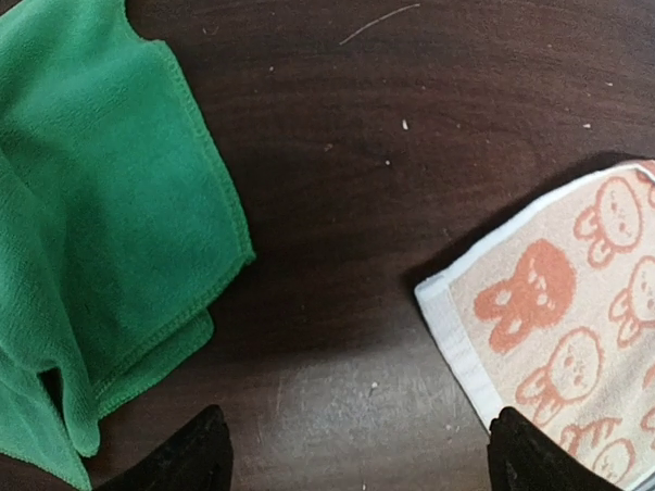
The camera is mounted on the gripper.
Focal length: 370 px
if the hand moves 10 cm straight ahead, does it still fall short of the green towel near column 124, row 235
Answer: no
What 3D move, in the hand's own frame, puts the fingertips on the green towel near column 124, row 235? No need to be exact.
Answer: 11 cm to the left; 3 cm up; 7 cm forward
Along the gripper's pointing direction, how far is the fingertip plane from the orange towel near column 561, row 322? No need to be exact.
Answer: roughly 8 cm
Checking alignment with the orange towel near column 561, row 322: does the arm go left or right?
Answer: right
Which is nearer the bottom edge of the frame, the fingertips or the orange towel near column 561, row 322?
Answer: the fingertips
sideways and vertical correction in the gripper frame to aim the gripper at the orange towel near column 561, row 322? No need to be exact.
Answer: 11 cm to the right; 3 cm down
